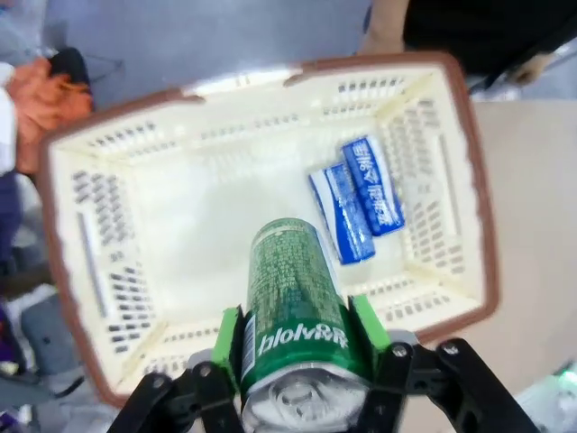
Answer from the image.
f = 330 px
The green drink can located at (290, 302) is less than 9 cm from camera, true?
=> no
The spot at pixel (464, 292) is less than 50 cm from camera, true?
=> yes
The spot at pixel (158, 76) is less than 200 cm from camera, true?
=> yes
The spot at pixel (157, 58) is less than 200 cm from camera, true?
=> yes
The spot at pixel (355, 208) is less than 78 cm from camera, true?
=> yes
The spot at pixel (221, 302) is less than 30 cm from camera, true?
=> no
